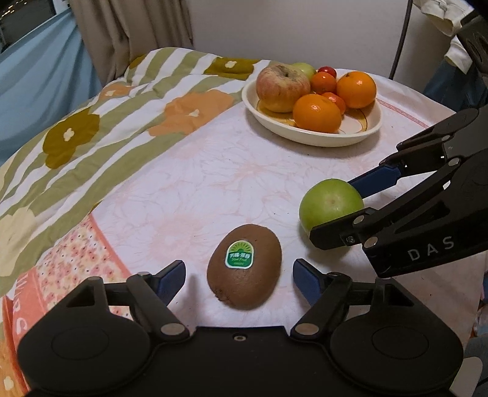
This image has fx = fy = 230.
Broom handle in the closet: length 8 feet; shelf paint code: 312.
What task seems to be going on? Robot grippers seem to be picking up and moving fruit on a table.
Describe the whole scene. A table with a patterned, floral cloth holds a brown oval fruit with a green sticker and a light-coloured bowl of mixed fruit. A black robot gripper reaches in from the right holding a round green fruit, and another black gripper's parts show along the bottom edge. Blue and grey-brown fabric hangs in the background.
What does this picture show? A black robot gripper holds a round green fruit over a table, near a brown oval fruit with a green sticker and a bowl of fruit.
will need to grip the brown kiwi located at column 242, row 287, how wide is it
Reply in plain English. 0.05 meters
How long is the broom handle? 8 feet
